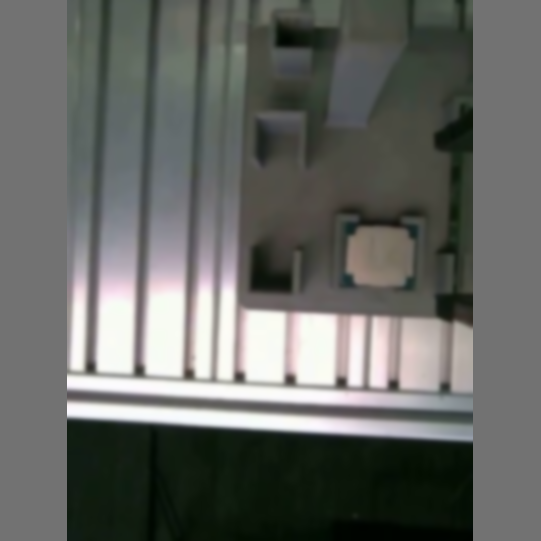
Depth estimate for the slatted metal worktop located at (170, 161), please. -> 12.9 inches
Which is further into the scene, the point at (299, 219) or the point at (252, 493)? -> the point at (252, 493)
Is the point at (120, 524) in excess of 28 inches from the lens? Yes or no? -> yes
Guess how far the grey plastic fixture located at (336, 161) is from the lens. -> 12.2 inches
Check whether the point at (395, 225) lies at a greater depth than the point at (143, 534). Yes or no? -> no
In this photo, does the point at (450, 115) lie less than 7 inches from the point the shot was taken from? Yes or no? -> no
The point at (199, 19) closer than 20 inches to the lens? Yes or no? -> yes
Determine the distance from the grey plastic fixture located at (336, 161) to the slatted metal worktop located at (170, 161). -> 5.1 inches
